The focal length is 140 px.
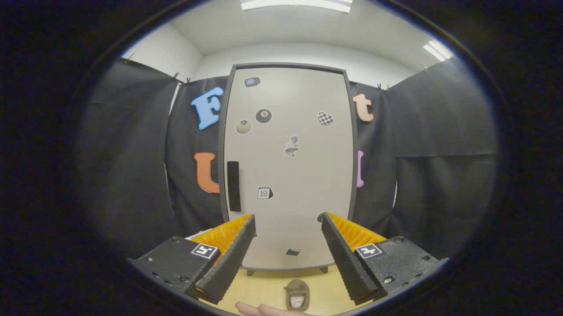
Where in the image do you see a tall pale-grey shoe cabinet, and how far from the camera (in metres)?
[288,166], 0.352 metres

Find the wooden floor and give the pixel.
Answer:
[264, 287]

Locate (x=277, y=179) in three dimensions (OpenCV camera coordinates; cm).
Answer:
(-2.1, 5.6, 35.1)

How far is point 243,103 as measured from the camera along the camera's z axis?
0.345 m

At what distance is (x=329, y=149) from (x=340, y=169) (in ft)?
0.226

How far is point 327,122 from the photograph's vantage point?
1.166 ft

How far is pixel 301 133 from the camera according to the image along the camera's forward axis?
353 mm

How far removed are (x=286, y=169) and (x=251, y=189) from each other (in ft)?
0.348

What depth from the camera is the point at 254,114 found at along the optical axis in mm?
347

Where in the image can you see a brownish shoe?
[297,295]

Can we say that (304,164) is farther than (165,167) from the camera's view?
No

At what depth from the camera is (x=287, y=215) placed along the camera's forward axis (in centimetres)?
35.2

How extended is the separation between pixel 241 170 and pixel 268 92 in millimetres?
255

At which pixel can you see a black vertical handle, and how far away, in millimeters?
[233,186], 334 millimeters

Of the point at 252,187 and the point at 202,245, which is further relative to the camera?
the point at 252,187

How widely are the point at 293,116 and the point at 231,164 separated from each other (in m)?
0.210

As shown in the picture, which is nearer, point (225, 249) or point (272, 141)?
point (225, 249)

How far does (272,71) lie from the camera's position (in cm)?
34.8

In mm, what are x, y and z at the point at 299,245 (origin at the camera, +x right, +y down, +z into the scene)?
(43, 298, 353)

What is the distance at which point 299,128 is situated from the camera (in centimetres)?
35.3

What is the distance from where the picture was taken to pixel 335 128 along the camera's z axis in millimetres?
356
